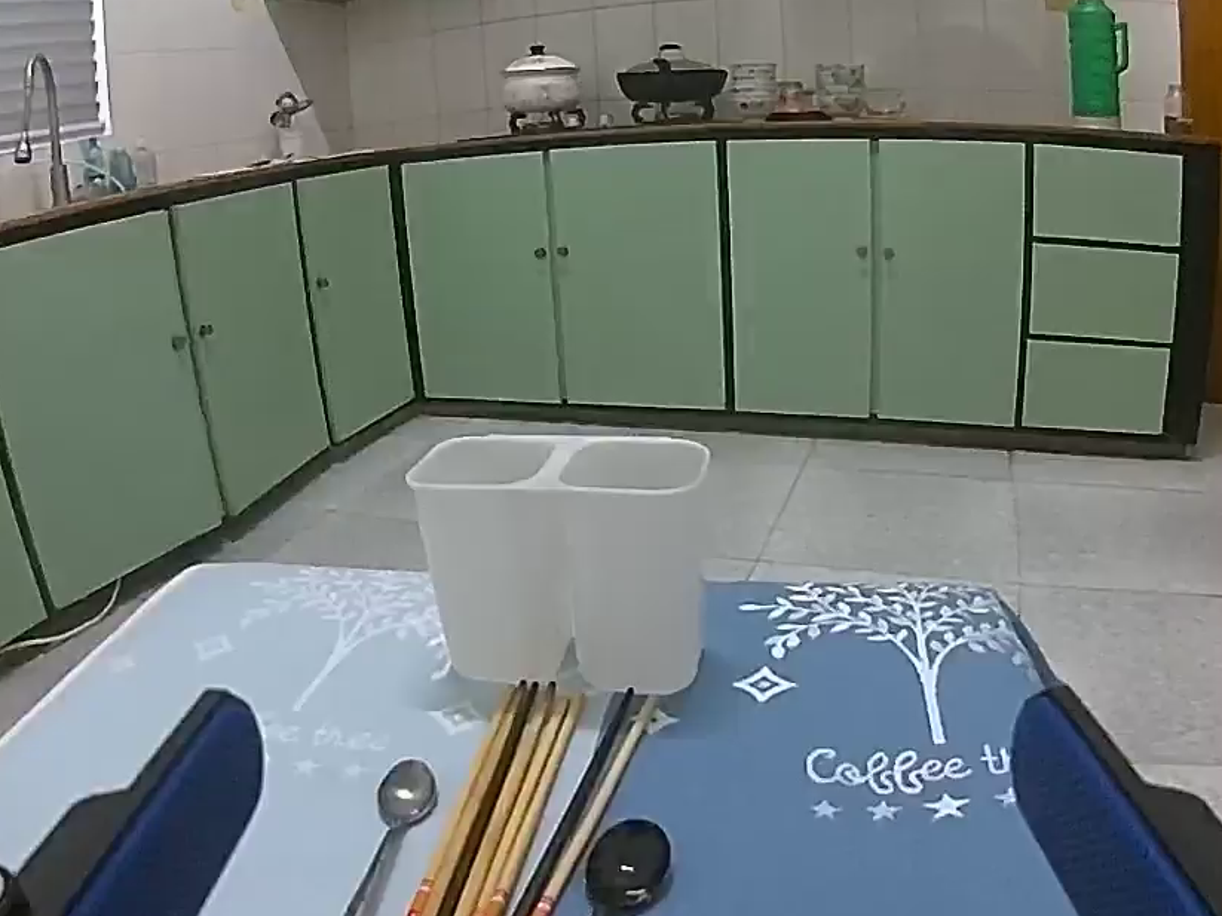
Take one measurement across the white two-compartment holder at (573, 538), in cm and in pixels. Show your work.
True size ≈ 14.2 cm
Edge pixels: (427, 554), (700, 567)
Apparent size = √((700 - 427)² + (567 - 554)²) = 273 px
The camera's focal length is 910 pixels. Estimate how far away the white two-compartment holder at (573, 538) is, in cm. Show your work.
Distance from the camera = focal length × true size / apparent size = 910 × 14.2 / 273 = 47.3 cm
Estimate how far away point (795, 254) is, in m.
2.141
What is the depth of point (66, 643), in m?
1.448
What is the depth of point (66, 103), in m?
1.875
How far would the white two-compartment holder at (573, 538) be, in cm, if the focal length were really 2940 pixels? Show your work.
Distance from the camera = focal length × true size / apparent size = 2940 × 14.2 / 273 = 152.9 cm
